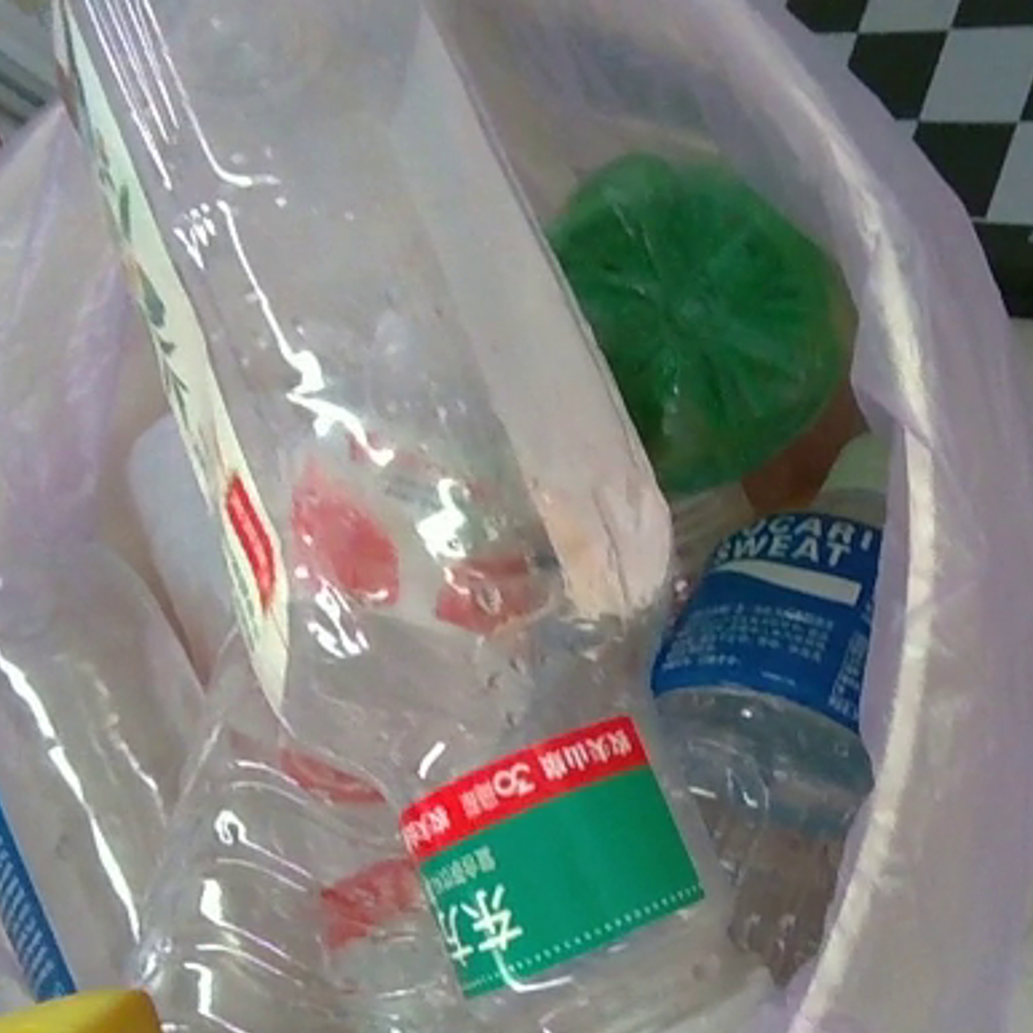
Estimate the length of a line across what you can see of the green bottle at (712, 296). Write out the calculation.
Actual size ≈ 5.9 cm
Endpoints: (647, 153), (781, 448)
Apparent size = √((781 − 647)² + (448 − 153)²) = 324 px
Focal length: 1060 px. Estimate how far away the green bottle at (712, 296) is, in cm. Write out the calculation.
Depth = focal length × actual size / apparent size = 1060 × 5.9 / 324 = 19.3 cm
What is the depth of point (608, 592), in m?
0.150
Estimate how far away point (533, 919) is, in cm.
13.5
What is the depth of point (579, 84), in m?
0.203
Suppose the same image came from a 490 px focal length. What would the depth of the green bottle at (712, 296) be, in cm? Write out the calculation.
Depth = focal length × actual size / apparent size = 490 × 5.9 / 324 = 8.9 cm
